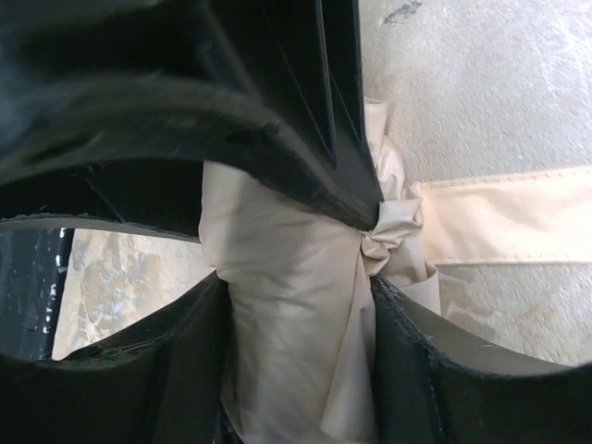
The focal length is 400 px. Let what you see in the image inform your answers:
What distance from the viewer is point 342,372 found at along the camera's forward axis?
0.114 metres

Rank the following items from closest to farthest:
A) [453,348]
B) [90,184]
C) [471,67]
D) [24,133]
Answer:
[24,133]
[453,348]
[90,184]
[471,67]

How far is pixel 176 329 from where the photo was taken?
89 millimetres

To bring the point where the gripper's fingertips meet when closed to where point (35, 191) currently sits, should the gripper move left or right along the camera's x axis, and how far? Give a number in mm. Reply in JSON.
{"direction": "left", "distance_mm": 64}

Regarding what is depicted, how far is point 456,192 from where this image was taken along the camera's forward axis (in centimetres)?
13.8

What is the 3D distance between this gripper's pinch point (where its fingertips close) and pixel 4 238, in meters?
0.206

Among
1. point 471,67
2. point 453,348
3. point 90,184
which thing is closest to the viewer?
point 453,348

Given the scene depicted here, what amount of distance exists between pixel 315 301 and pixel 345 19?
77mm

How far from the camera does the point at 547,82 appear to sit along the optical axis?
12.4cm

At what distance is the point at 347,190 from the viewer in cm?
10.9

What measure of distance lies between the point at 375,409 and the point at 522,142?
0.311ft

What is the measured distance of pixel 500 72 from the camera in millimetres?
129

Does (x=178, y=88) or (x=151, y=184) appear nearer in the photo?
(x=178, y=88)

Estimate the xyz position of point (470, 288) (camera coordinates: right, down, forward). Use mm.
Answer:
(60, 23, 138)

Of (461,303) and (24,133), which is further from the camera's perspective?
(461,303)

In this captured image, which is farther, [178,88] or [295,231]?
[295,231]

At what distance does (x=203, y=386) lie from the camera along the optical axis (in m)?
0.102

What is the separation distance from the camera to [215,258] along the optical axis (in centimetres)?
12.3

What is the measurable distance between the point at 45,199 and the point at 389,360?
0.095 meters

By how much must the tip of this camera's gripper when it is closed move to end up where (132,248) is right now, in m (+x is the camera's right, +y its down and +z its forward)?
(-0.084, -0.015, 0.061)

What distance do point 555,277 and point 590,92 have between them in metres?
0.058

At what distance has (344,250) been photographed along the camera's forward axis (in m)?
0.119

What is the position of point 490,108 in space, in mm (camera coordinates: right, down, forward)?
(64, -37, 131)

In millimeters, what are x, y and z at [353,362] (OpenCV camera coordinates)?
(17, 40, 115)

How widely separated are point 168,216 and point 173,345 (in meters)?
0.060

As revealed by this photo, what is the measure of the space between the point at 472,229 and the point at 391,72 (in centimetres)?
6.3

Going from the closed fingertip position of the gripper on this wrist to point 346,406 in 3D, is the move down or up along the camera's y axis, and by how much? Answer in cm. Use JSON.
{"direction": "down", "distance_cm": 2.4}
